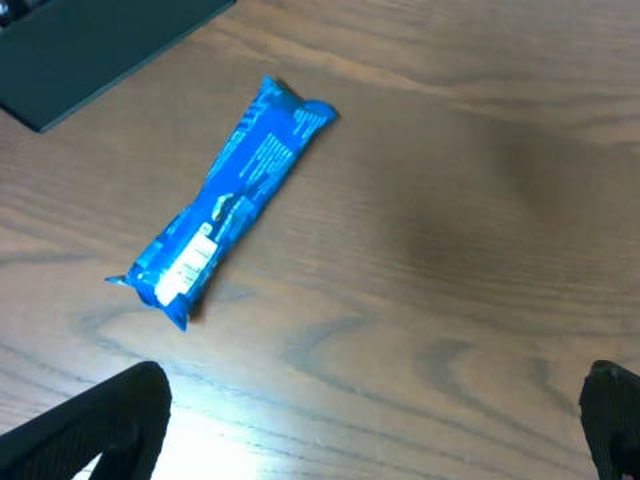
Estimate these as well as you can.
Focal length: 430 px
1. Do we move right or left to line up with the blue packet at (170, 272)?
left
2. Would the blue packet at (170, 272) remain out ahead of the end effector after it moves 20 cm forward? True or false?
false
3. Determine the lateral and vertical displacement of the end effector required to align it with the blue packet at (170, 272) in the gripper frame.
left: 12.4 cm / down: 5.9 cm
